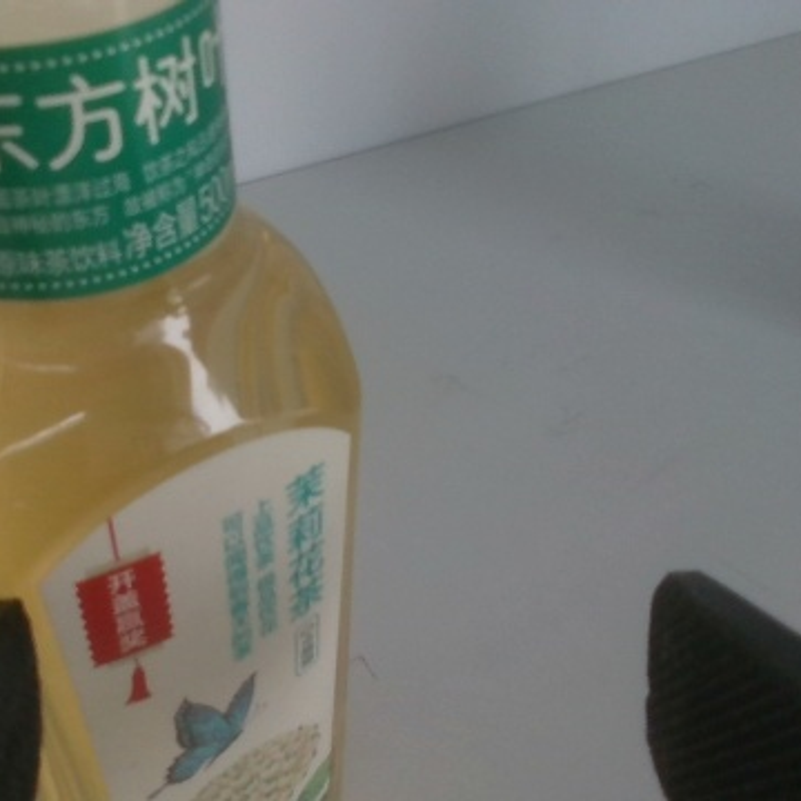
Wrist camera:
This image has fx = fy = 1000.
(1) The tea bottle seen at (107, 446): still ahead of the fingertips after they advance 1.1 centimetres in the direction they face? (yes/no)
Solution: Yes
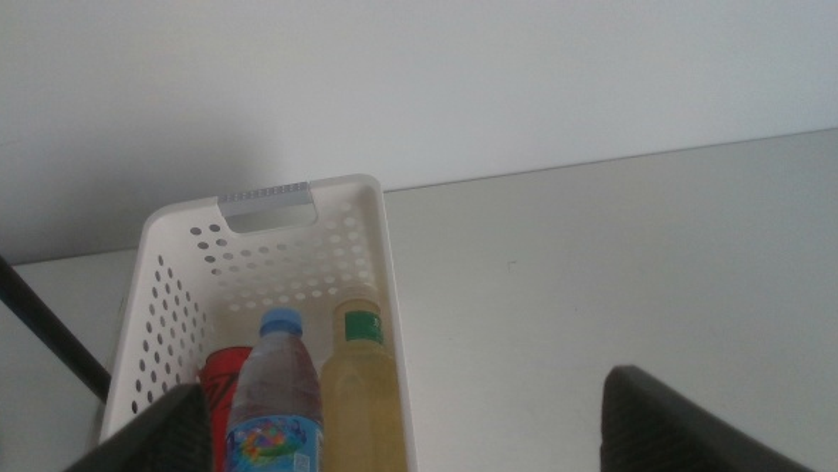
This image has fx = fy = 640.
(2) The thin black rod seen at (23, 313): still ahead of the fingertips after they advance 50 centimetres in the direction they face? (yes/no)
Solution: No
